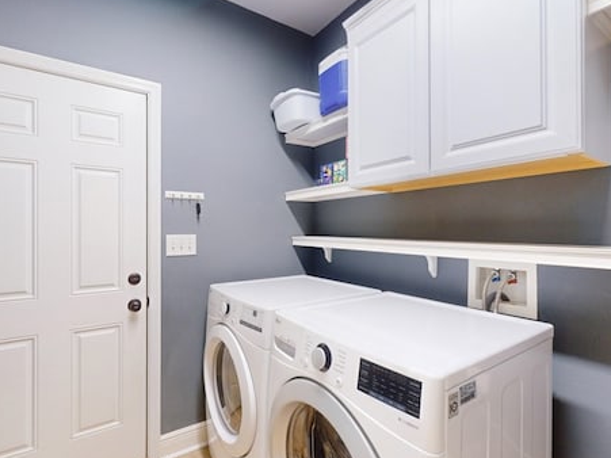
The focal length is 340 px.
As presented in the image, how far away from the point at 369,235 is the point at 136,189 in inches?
50.6

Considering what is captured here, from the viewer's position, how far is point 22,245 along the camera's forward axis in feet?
4.82

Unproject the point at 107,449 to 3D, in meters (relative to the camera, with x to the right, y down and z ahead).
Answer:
(-0.99, 1.10, 1.67)

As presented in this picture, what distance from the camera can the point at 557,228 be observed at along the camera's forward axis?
3.99 ft

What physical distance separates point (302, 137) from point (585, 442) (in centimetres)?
190

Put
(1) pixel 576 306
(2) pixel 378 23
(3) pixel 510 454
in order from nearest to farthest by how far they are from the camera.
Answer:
(3) pixel 510 454, (1) pixel 576 306, (2) pixel 378 23

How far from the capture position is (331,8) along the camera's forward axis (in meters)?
2.09

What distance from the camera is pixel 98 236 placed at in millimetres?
1646

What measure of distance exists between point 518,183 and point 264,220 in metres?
1.37

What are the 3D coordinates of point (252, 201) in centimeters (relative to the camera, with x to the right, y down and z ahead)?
(-33, -17, 212)

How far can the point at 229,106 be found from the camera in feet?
6.68

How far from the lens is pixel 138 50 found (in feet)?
5.74

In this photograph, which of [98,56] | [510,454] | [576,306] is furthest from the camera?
[98,56]

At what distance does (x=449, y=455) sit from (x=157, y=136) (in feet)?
5.90

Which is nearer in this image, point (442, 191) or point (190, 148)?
point (442, 191)

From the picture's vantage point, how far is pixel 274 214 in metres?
2.21

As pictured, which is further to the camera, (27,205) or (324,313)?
(27,205)

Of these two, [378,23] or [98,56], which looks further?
[98,56]

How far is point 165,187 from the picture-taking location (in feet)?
5.98

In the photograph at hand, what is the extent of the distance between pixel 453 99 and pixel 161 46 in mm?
1536

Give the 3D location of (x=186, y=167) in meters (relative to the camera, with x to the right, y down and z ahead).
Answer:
(-0.67, -0.34, 1.89)

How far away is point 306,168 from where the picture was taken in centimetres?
237

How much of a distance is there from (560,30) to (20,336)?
2.23 m
